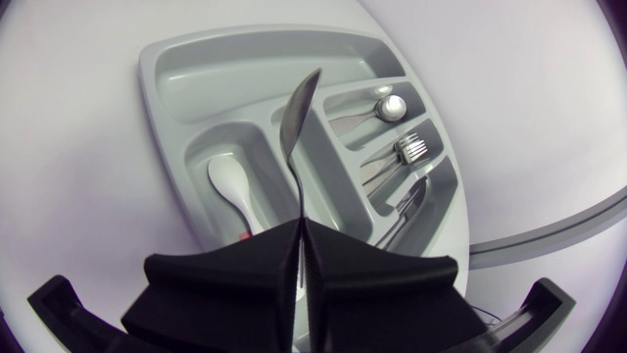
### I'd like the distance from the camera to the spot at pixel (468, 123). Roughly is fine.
0.51 meters.

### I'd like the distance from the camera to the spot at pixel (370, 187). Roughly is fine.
0.25 meters.

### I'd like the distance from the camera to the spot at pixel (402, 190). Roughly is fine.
0.25 meters.

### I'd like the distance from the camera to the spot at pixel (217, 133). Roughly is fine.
0.14 meters.

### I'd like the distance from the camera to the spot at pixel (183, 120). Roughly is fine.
0.16 meters.

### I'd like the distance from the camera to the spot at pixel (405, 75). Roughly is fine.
0.31 meters.

